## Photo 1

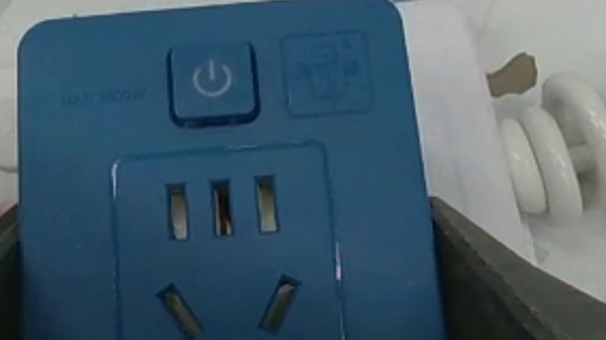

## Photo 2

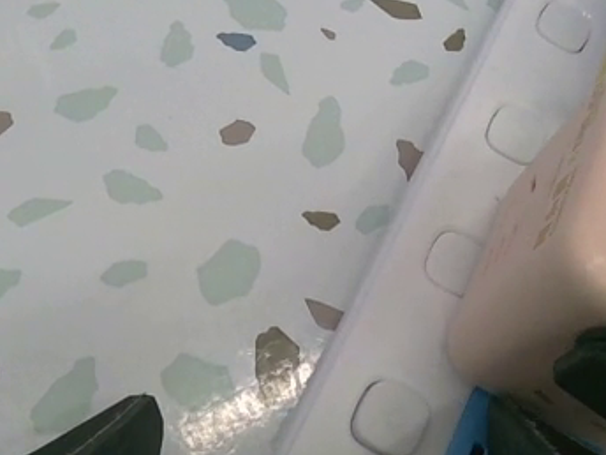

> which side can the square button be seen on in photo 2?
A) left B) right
B)
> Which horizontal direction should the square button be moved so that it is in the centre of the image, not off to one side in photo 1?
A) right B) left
A)
